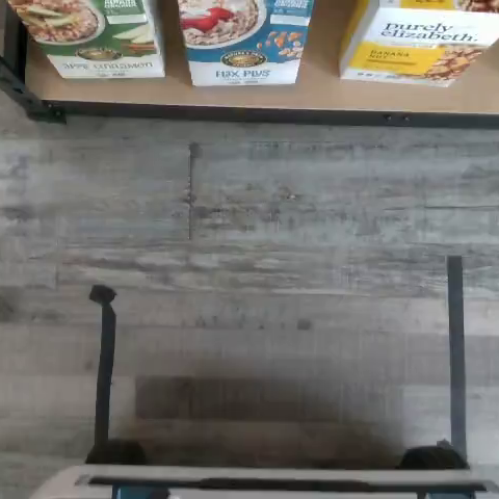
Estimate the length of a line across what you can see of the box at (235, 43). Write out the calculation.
True size ≈ 12.4 cm
Opposite edges: (185, 43), (305, 43)
Apparent size = 305 - 185 = 120 px
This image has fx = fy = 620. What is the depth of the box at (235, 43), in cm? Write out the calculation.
Depth = focal length × true size / apparent size = 620 × 12.4 / 120 = 64.1 cm
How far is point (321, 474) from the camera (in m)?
0.586
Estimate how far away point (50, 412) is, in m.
0.846
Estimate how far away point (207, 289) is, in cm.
84.2
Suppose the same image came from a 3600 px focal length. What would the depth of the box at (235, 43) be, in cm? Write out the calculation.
Depth = focal length × true size / apparent size = 3600 × 12.4 / 120 = 372.0 cm
